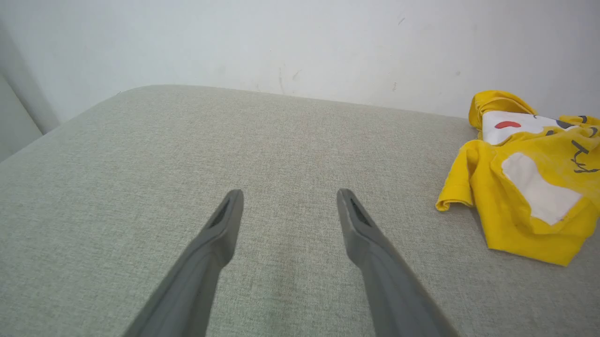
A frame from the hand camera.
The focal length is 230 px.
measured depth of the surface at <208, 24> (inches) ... 19.5
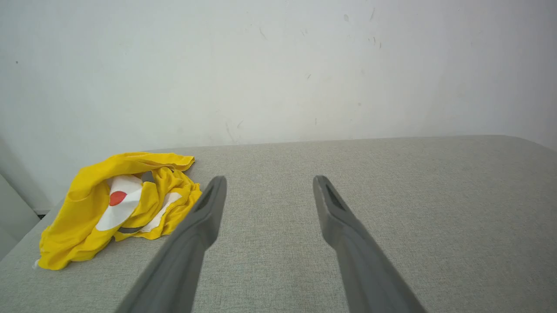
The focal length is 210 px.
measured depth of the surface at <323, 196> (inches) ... 3.4
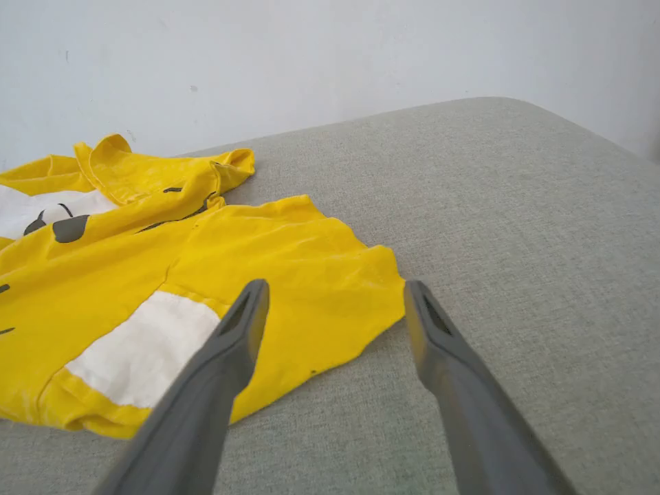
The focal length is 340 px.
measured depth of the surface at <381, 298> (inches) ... 6.8
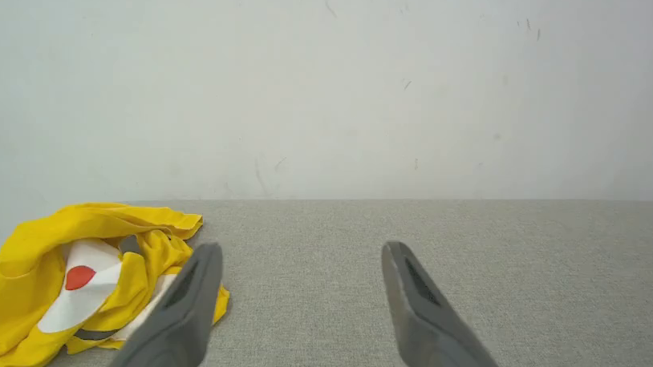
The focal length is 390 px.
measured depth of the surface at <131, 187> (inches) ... 26.9
